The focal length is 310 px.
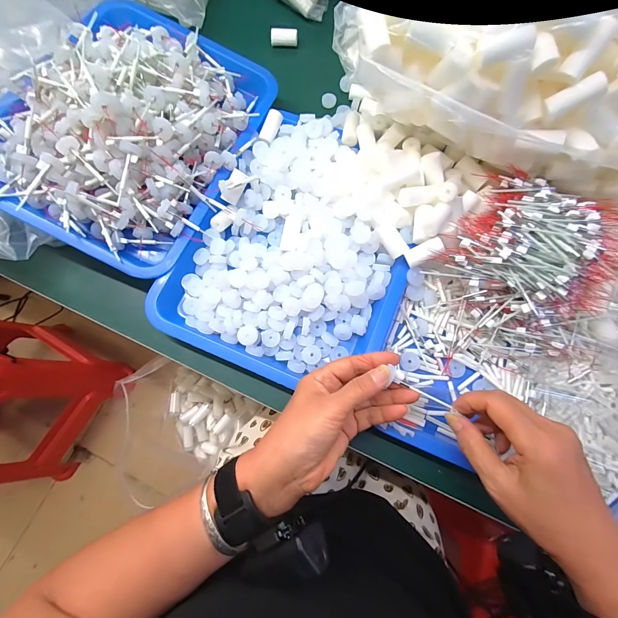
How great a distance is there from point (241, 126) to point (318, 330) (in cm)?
27.7

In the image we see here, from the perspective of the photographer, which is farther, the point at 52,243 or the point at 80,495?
the point at 80,495

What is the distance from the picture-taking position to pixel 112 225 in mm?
352

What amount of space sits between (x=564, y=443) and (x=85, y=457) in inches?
49.99

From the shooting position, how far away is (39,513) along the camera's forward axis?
3.146 feet

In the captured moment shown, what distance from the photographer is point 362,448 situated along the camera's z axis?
340mm

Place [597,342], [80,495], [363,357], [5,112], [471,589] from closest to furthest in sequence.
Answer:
[363,357] → [597,342] → [5,112] → [471,589] → [80,495]

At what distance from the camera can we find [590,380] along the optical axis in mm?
324

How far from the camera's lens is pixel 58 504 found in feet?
3.195

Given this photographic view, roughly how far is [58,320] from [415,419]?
1.323 metres

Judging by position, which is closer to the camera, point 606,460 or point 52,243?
point 606,460

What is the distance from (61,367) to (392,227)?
903 mm

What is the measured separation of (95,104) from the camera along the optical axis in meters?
0.294

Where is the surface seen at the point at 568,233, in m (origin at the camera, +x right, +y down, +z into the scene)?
(0.245, -0.071, 0.292)

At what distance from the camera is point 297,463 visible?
231mm

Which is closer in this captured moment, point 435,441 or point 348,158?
point 435,441

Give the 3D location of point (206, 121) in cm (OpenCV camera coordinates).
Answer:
(-12.0, -22.0, 36.2)

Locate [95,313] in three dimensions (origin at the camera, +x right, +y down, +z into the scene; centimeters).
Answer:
(-25.7, 0.6, 37.0)

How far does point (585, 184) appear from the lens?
0.325 meters

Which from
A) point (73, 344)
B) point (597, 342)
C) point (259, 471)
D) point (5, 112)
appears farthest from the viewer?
point (73, 344)

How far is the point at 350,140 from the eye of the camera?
0.387 meters

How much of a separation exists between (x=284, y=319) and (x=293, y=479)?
0.165 metres

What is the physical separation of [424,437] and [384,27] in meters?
0.373
